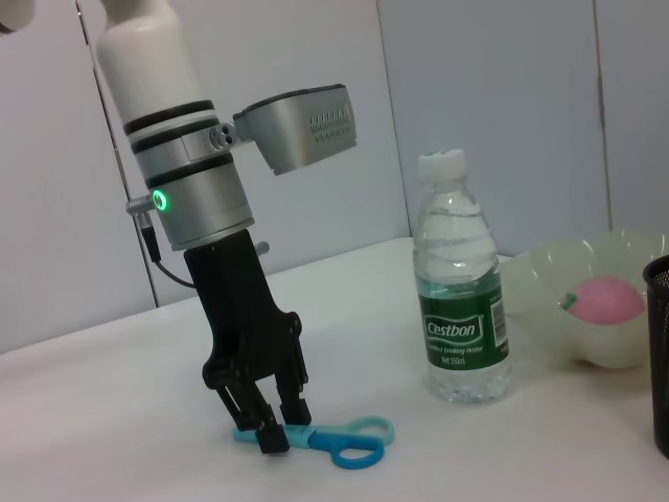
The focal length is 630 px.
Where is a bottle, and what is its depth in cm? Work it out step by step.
Location: (458, 282)
Opposite edges: (442, 151), (473, 401)
Size in pixels = √((473 − 442)² + (401 − 151)²) = 252 px
Actual size ≈ 17.8 cm
Depth = focal length × actual size ÷ size in pixels = 630 × 17.8 ÷ 252 = 44.5 cm
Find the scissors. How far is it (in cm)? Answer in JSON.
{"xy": [332, 439], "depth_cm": 42.7}
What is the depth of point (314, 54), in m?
0.880
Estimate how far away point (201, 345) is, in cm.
66.9
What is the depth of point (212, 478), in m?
0.417
